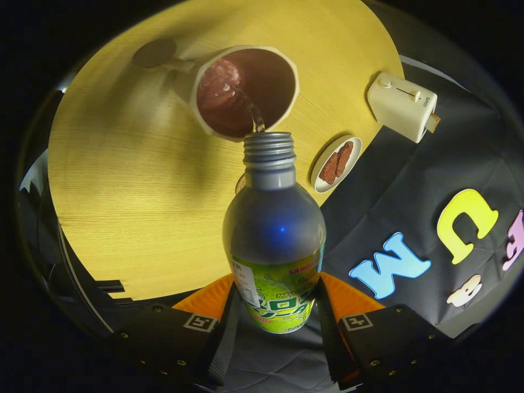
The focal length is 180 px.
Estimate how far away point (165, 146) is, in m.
0.191
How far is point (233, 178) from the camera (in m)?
0.309
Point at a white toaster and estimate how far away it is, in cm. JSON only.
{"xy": [402, 106], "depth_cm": 28.0}
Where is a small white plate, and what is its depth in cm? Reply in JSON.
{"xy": [321, 185], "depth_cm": 51.6}
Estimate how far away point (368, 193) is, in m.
0.680
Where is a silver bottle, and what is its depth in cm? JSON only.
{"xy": [274, 219], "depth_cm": 8.5}
